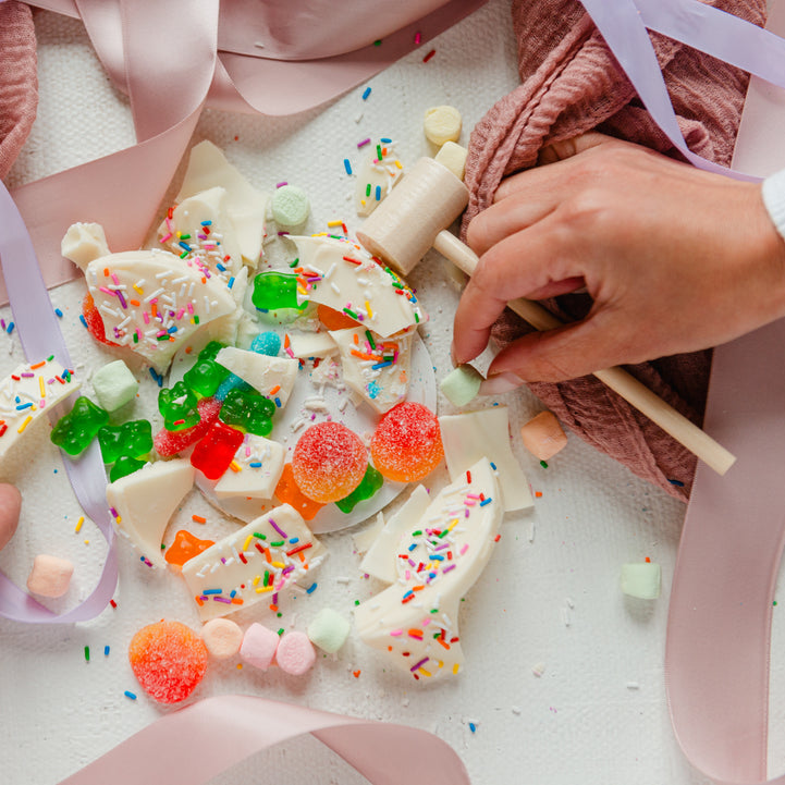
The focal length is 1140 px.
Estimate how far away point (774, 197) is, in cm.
32.2
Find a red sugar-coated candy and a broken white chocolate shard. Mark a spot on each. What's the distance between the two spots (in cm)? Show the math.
Red sugar-coated candy: at (168, 661), depth ~ 38.3 cm
Broken white chocolate shard: at (434, 578), depth ~ 37.7 cm
Gap across the image ~ 9.3 cm
Depth gap = 38.3 - 37.7 = 0.6 cm
Distance = sqrt(gap across the image**2 + depth gap**2) = sqrt(9.3**2 + 0.6**2) = 9.3 cm
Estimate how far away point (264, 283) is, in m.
0.393
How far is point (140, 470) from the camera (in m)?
0.390
